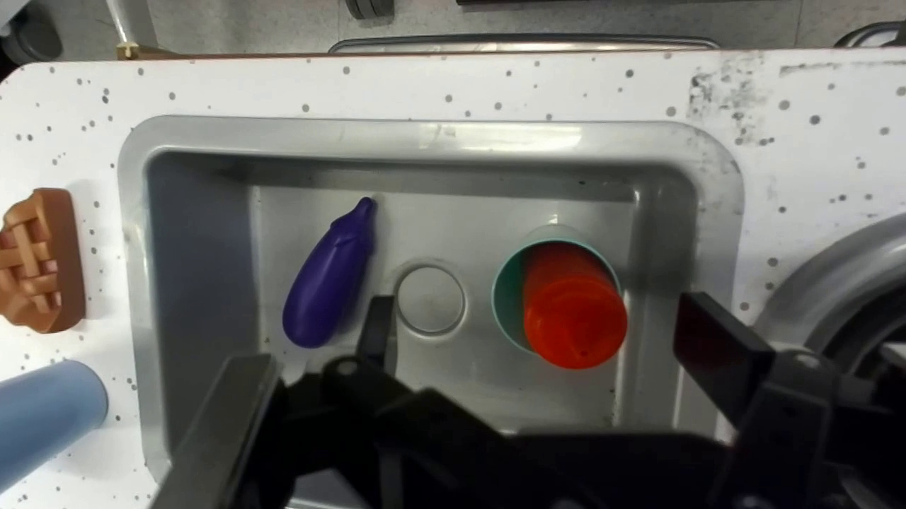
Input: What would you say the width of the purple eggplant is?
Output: approximately 0.033 metres
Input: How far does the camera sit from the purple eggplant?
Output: approximately 0.278 metres
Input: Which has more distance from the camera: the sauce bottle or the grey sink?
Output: the grey sink
